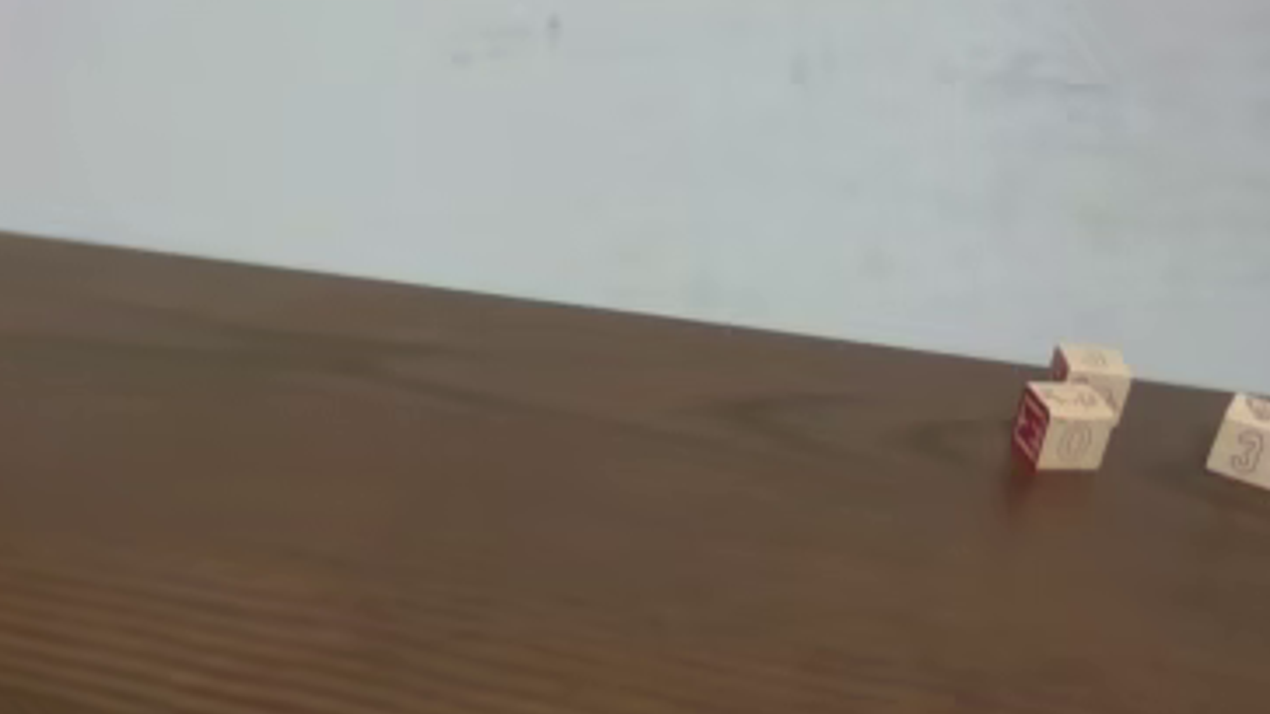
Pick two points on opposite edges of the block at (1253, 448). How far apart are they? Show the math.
Actual span ≈ 3.8 cm
Edge pixels: (1243, 481), (1269, 401)
Apparent span = √((1269 - 1243)² + (481 - 401)²) = 84 px
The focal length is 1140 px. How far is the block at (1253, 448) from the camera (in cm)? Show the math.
Distance = focal length × actual span / apparent span = 1140 × 3.8 / 84 = 51.6 cm
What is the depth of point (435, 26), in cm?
56.8
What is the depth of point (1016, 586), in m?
0.430
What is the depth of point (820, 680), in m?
0.377
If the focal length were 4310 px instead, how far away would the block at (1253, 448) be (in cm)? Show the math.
Distance = focal length × actual span / apparent span = 4310 × 3.8 / 84 = 195.0 cm
